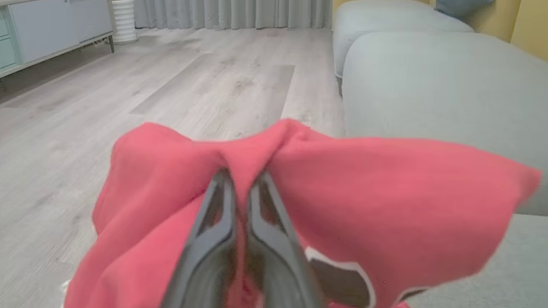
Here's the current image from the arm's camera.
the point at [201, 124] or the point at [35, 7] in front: The point at [201, 124]
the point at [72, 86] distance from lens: 2.03 metres
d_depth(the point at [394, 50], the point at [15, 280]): 0.38 metres
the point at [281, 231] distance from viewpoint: 0.08 metres
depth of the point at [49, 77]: 2.20 metres
